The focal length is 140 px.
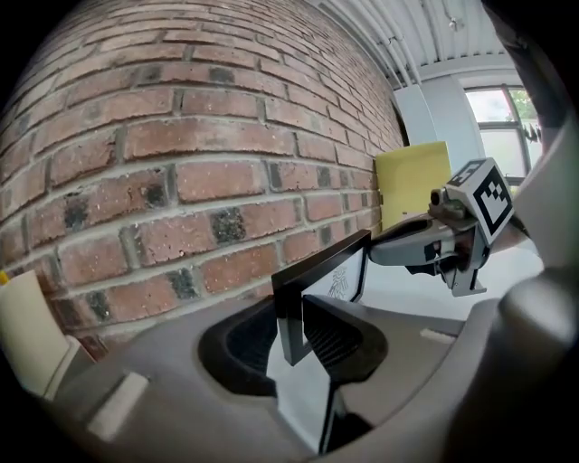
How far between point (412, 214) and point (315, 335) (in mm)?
477

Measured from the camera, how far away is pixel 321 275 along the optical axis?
0.110 meters

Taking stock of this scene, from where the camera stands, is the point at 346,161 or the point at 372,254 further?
the point at 346,161

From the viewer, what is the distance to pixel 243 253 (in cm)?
17.3

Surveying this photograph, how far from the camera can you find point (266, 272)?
0.195 metres

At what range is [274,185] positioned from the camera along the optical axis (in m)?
0.194

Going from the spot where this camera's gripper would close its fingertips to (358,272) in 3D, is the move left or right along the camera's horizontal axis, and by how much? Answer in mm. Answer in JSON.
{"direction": "right", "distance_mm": 77}

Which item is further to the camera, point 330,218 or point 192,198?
point 330,218

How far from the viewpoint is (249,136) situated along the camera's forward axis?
0.538ft

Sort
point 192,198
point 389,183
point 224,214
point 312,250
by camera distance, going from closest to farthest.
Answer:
point 192,198 → point 224,214 → point 312,250 → point 389,183

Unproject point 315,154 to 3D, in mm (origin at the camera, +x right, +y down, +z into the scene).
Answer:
(50, -148, 240)

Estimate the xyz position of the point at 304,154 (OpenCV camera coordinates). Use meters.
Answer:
(0.027, -0.137, 0.223)

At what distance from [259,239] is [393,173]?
18.64 inches

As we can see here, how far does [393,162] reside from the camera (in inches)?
14.10

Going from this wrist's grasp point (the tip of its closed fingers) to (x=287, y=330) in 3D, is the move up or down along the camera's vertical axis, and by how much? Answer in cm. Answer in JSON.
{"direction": "down", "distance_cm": 3.0}

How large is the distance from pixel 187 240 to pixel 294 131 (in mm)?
235

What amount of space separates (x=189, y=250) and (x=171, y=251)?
0.020 metres

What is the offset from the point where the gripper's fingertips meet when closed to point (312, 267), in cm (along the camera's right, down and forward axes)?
(1.0, -2.5, -0.7)

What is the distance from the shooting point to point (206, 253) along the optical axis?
0.479 ft

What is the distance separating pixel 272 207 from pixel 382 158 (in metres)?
0.450

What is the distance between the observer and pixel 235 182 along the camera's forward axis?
161 millimetres

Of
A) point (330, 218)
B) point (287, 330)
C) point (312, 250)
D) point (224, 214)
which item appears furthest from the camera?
point (330, 218)

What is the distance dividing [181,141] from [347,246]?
0.716 ft

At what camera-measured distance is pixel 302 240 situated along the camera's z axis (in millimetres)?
232

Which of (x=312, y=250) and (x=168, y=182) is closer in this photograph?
(x=168, y=182)

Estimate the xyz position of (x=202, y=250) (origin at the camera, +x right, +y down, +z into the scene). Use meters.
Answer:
(-0.101, 0.023, 0.143)

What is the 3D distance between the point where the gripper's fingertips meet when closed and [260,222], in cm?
11.0
